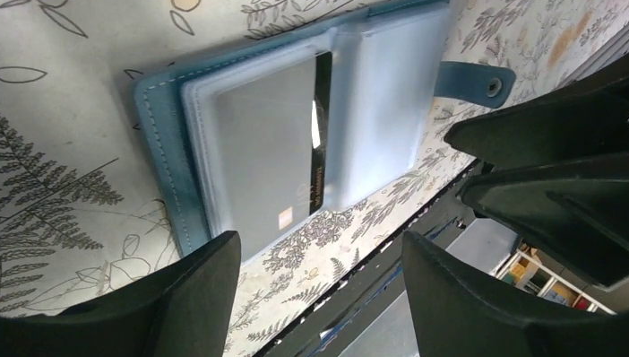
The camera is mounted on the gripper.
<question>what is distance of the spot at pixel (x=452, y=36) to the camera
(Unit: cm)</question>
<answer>21.8 cm</answer>
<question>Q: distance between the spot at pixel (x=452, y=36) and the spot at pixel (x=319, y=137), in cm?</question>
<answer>11.0 cm</answer>
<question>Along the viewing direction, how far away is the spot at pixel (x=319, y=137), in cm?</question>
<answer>17.0 cm</answer>
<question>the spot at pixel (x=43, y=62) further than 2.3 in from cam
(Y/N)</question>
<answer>Y</answer>
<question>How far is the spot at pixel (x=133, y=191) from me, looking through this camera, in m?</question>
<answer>0.132 m</answer>
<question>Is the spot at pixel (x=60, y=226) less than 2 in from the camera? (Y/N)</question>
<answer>N</answer>
